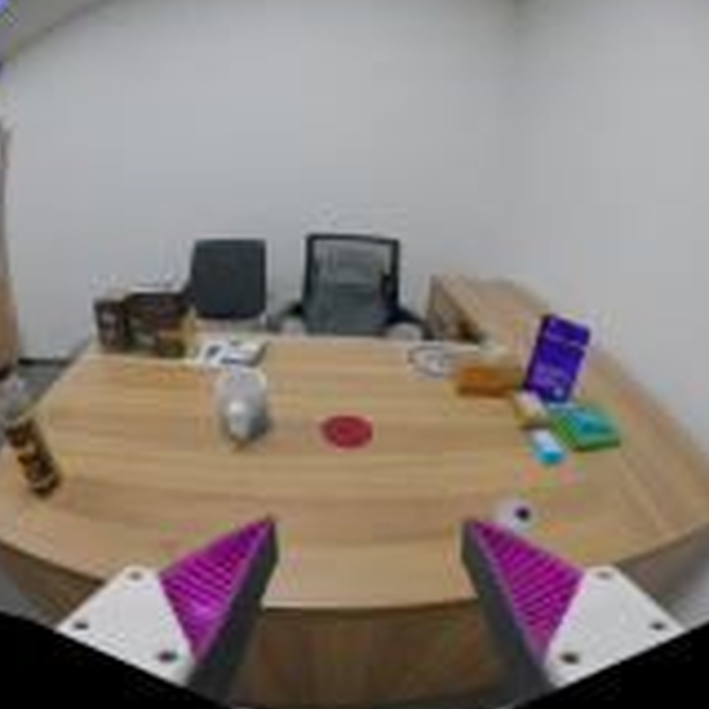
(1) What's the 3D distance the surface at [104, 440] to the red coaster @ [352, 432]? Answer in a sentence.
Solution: From the surface at [104, 440] to the red coaster @ [352, 432] it is 0.47 meters.
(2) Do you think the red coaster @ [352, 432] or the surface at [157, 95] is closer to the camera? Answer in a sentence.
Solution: Measured from the camera, the closer of the red coaster @ [352, 432] and the surface at [157, 95] is the red coaster @ [352, 432].
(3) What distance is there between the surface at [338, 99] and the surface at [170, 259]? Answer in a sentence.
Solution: The surface at [338, 99] and the surface at [170, 259] are 1.27 meters apart.
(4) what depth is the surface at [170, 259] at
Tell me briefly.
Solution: The surface at [170, 259] is at a depth of 1.99 meters.
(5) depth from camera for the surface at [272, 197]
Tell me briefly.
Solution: The camera depth at the surface at [272, 197] is 1.91 meters.
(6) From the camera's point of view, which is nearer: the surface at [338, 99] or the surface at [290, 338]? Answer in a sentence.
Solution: In the comparison between the surface at [338, 99] and the surface at [290, 338], the closer to the camera is the surface at [290, 338].
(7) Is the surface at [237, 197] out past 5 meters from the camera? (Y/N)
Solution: N.
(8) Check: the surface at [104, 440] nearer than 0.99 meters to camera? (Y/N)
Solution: Y.
